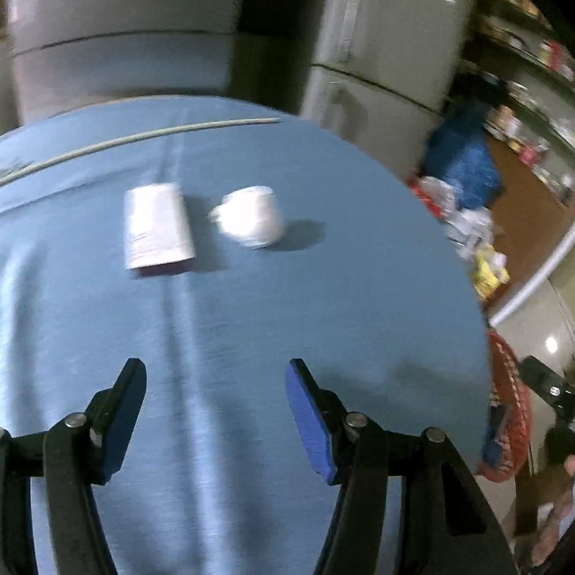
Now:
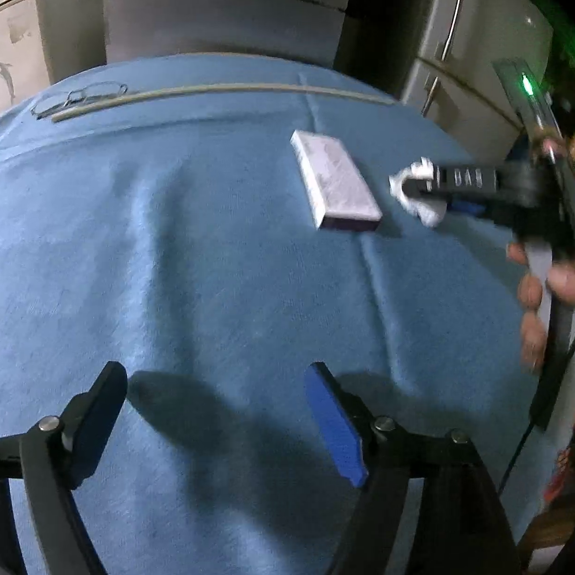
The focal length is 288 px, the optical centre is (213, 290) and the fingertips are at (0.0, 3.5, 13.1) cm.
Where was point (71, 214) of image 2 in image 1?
out of view
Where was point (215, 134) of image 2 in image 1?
[72, 203]
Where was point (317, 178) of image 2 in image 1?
[130, 236]
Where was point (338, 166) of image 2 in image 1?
[161, 217]
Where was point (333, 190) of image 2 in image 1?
[146, 242]
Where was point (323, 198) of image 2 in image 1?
[132, 253]
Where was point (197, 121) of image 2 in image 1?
[62, 192]
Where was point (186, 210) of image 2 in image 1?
[37, 281]
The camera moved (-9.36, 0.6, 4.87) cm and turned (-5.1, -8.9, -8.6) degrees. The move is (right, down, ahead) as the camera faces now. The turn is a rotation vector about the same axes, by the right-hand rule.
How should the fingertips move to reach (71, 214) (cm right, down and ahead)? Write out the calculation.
In image 1: out of view, so can't triangulate
Depth by eye ≈ 17.7 cm
Right of the camera ≈ -9.8 cm
Down from the camera ≈ -5.2 cm
From the fingertips = (right, down, depth) - fingertips = (-9.8, -5.2, 17.7) - (0.0, 3.5, 13.1) = (-9.8, -8.7, 4.6) cm
Between the fingers? no
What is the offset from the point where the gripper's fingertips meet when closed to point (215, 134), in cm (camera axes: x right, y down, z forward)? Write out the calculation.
In image 1: (72, 203)
Lens distortion: too large to triangulate
Depth by eye ≈ 23.7 cm
Right of the camera ≈ 0.2 cm
Down from the camera ≈ -14.4 cm
From the fingertips = (right, down, depth) - fingertips = (0.2, -14.4, 23.7) - (0.0, 3.5, 13.1) = (0.2, -17.9, 10.6) cm
Between the fingers? no
